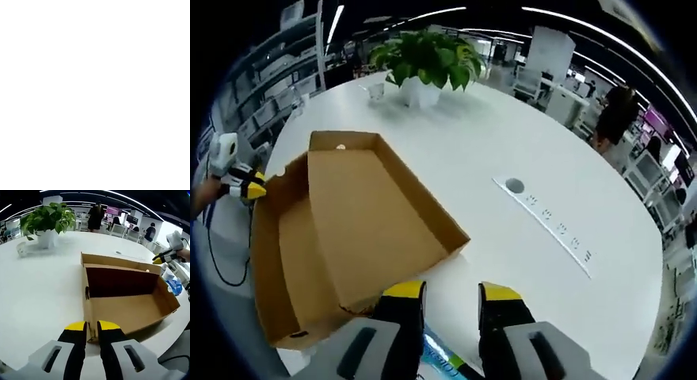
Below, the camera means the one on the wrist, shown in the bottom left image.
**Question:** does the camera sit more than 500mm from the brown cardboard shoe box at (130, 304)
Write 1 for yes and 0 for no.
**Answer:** 0

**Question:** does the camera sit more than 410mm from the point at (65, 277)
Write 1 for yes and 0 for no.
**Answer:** 0

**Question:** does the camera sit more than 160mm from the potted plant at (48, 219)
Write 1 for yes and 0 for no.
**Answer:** 1

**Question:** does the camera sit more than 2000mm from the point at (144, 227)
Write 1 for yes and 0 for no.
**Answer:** 1

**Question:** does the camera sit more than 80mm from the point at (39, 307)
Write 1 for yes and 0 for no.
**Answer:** 1

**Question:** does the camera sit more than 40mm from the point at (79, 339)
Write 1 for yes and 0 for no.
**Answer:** 1

